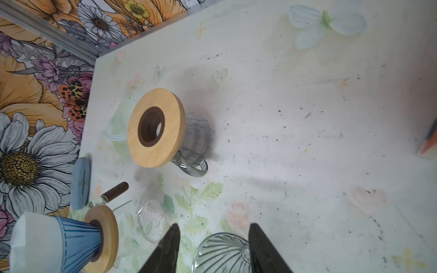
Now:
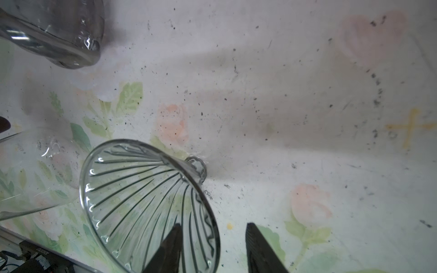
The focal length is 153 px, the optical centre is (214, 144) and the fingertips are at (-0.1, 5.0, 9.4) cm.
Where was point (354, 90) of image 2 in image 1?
[364, 226]
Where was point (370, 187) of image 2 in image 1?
out of view
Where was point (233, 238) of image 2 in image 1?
out of view
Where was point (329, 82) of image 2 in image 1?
[347, 217]
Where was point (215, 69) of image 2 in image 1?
[272, 189]
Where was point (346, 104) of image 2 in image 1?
[360, 233]
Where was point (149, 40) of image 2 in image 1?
[233, 163]
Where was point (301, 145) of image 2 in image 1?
[332, 254]
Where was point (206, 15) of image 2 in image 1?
[269, 161]
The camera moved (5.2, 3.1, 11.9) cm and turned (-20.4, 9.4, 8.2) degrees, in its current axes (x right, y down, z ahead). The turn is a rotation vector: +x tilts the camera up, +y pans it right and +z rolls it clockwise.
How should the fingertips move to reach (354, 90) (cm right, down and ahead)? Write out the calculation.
Match in image 1: (364, 226)
Lens distortion: small, but non-square pixels can throw off triangulation
Estimated depth ~ 11.5 cm
Right of the camera ~ 10.5 cm
Down from the camera ~ -3.8 cm
From the fingertips = (right, down, depth) - fingertips = (10.5, -3.8, 11.5) - (-0.1, 5.0, 9.4) = (10.6, -8.8, 2.1) cm
Between the fingers? no
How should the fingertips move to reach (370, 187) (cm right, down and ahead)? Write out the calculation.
Match in image 1: out of view, so can't triangulate
Estimated depth ~ 12.6 cm
Right of the camera ~ 12.9 cm
Down from the camera ~ 3.3 cm
From the fingertips = (right, down, depth) - fingertips = (12.9, 3.3, 12.6) - (-0.1, 5.0, 9.4) = (13.0, -1.7, 3.2) cm
Between the fingers? no
